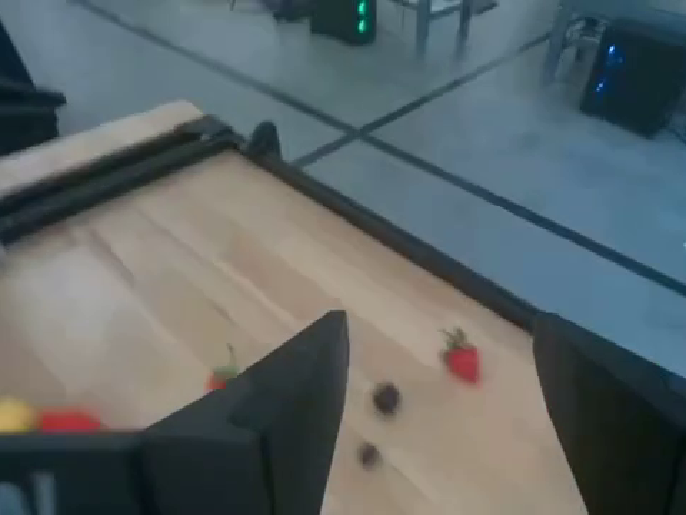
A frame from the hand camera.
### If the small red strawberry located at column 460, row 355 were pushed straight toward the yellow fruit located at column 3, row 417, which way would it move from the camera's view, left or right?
left

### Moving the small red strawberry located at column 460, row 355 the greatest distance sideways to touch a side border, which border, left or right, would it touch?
left

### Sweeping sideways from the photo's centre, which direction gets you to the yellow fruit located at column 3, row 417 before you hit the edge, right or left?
left

